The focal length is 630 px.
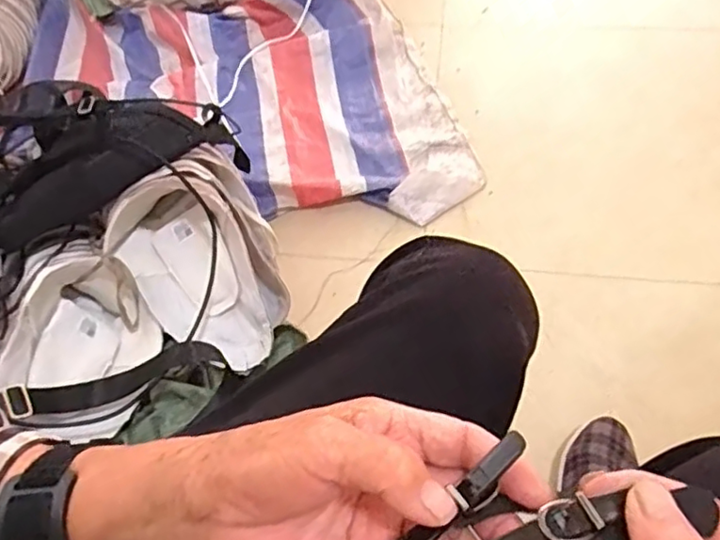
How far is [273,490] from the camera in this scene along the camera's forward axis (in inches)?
9.07

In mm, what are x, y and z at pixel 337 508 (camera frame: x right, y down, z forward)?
(-10, 100, 262)

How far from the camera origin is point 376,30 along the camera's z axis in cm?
123.5

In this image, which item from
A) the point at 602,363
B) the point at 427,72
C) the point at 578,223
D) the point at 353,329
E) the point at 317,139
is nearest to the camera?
the point at 353,329

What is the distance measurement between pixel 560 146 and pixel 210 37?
27.81 inches

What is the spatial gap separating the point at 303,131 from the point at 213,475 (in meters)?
0.94

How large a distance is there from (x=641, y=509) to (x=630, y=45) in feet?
4.17

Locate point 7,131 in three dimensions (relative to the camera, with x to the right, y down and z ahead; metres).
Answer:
(-0.474, -0.186, 0.834)

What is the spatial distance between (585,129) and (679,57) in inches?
12.30

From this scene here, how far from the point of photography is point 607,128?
42.66 inches

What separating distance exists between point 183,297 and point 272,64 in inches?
22.46

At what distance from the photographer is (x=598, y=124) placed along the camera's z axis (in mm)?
1089

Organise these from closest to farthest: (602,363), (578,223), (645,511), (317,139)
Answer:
(645,511) < (602,363) < (578,223) < (317,139)

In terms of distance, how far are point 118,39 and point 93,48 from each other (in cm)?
5.6

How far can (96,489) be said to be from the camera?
26.1 centimetres

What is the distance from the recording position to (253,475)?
23.2cm

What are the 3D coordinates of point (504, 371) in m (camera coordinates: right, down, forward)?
(0.092, 0.065, 0.403)

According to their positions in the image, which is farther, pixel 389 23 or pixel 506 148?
pixel 389 23

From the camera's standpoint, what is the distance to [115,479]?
0.857ft

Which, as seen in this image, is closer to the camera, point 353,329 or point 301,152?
point 353,329

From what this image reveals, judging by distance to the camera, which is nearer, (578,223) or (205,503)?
(205,503)

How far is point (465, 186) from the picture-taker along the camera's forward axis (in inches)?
39.97

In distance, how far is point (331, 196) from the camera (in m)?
1.00
